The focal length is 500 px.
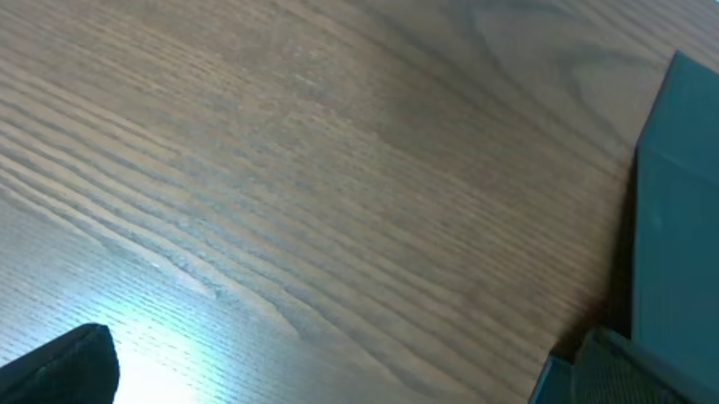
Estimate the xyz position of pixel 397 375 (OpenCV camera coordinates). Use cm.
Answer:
(2.5, 11.5, 34.0)

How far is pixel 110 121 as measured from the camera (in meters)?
0.316

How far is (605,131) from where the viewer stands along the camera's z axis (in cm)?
36.5

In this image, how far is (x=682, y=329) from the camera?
304 millimetres

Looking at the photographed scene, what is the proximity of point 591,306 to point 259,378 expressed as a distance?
0.765 ft

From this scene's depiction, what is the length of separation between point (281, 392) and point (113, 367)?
24.8 centimetres

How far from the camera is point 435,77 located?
34.8cm

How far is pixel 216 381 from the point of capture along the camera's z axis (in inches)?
12.72

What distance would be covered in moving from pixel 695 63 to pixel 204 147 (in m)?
0.364

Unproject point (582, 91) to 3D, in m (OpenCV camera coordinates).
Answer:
(0.161, -0.080, 0.364)

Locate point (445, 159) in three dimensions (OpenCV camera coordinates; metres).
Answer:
(0.059, -0.030, 0.347)

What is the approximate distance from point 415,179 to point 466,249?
59mm

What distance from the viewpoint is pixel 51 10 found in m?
0.312

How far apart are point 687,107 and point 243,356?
0.365 meters

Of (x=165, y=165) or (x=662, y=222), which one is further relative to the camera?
(x=662, y=222)

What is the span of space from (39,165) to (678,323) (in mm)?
403

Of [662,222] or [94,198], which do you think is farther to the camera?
[662,222]

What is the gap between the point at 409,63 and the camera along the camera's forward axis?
34.5cm

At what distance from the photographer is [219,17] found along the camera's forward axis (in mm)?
327

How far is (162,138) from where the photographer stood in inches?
12.62

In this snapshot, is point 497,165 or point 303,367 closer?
point 303,367
